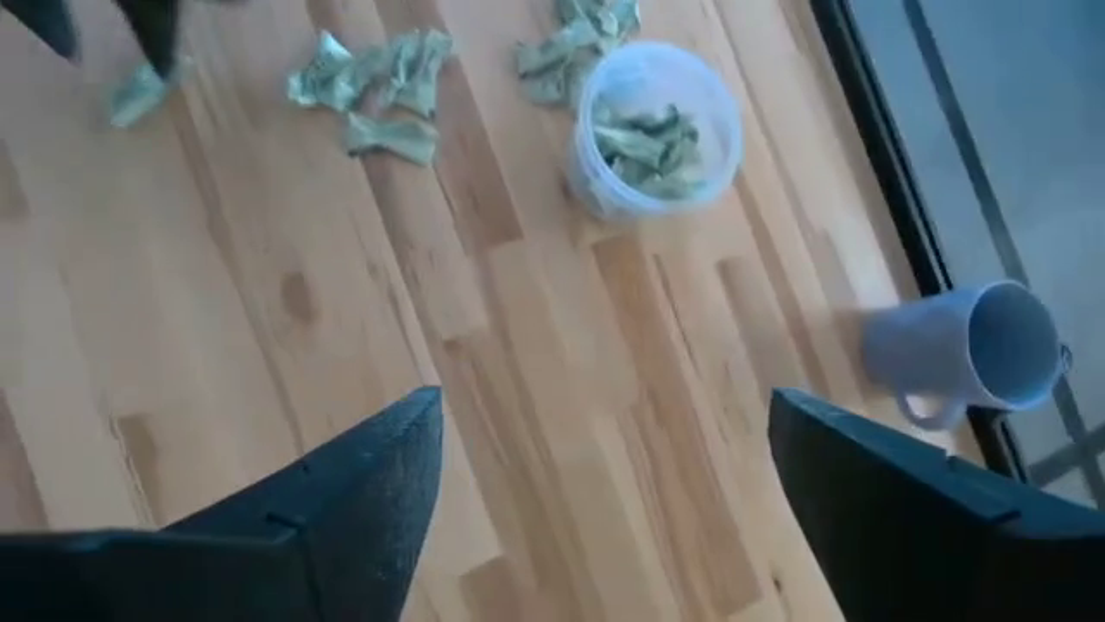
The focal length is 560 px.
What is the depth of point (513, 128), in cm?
40.4
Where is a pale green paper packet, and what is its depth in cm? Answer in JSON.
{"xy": [404, 137], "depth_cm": 37.9}
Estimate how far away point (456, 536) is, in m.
0.362
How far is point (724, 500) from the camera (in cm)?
41.6
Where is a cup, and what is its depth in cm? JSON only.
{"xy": [964, 346], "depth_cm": 36.9}
